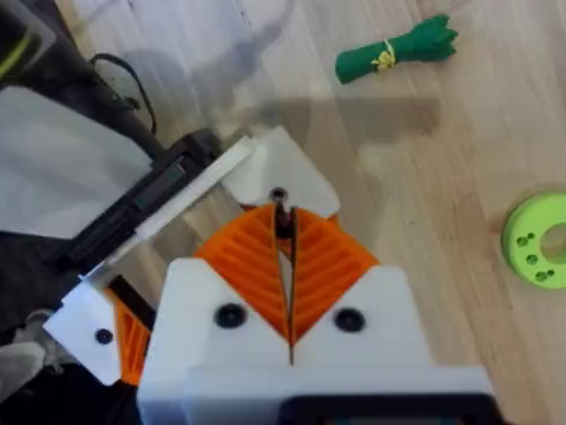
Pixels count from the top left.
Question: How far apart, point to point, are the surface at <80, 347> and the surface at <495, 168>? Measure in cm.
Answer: 35.8

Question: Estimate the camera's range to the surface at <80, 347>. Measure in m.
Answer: 0.249

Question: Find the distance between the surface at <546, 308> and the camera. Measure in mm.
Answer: 417

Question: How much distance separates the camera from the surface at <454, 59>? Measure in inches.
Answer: 14.5

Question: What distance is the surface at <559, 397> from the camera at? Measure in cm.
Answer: 43.8

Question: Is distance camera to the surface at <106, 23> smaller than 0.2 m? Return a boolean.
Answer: false

